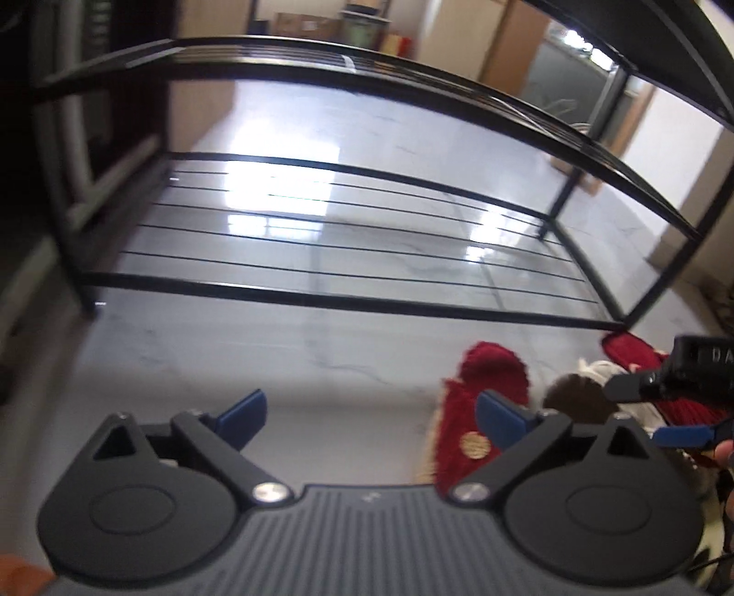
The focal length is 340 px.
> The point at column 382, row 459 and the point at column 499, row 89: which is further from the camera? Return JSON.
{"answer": "point at column 499, row 89"}
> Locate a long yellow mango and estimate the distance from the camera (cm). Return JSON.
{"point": null, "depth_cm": null}
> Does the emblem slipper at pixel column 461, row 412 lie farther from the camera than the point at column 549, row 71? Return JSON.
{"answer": false}
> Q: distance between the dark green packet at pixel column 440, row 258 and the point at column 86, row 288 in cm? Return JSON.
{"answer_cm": null}
